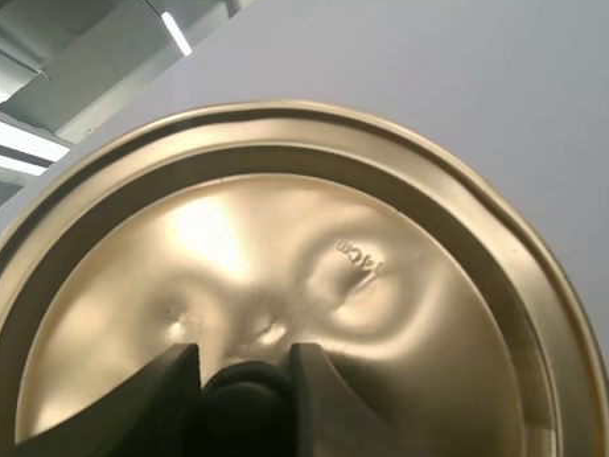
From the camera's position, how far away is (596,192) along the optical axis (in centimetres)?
29.9

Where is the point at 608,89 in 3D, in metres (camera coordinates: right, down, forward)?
(0.179, -0.082, 0.303)

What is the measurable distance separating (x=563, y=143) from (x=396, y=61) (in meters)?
0.108

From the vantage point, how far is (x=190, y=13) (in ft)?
5.508

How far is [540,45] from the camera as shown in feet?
1.010

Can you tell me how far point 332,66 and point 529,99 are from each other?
0.386 feet

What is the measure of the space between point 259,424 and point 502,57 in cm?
27.1

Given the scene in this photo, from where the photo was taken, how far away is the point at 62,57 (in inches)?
64.90

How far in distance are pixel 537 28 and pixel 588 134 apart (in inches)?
2.78

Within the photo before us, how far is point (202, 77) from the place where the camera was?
0.994 ft

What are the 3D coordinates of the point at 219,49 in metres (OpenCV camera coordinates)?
(-0.051, -0.107, 0.307)

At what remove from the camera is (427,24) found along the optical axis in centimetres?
31.0

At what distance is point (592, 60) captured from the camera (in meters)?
0.306

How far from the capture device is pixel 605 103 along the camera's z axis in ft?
0.992

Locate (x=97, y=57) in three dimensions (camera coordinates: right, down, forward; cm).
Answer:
(-67.0, -55.3, 165.1)

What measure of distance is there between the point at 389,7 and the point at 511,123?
102 millimetres

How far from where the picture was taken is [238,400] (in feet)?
0.396
